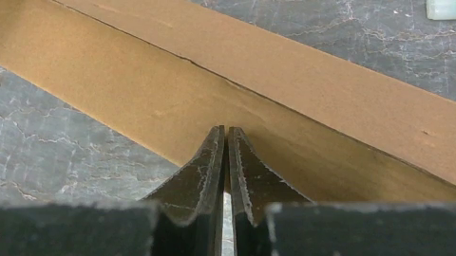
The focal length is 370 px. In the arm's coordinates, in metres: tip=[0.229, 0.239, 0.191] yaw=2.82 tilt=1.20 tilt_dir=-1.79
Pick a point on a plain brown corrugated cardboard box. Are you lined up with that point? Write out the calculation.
Plain brown corrugated cardboard box: pixel (156, 64)
Going straight down, the gripper lands at: (281, 174)
Gap right in the picture ≈ -0.032 m
Gap up in the picture ≈ 0.034 m
Picture right, in the arm's axes = (cos(yaw), sin(yaw)) = (cos(2.82), sin(2.82)) = (-0.949, 0.316)
Picture up, in the arm's axes = (-sin(yaw), cos(yaw)) = (-0.316, -0.949)
Move = gap right * picture right + gap up * picture up = -0.032 * (-0.949, 0.316) + 0.034 * (-0.316, -0.949) = (0.020, -0.042) m
Target = tip + move = (0.229, 0.239) + (0.020, -0.042) = (0.249, 0.197) m
Distance to move = sqrt(0.020^2 + (-0.042)^2) = 0.047 m
Lined up (within 0.02 m)? 0.047 >= 0.02, so no
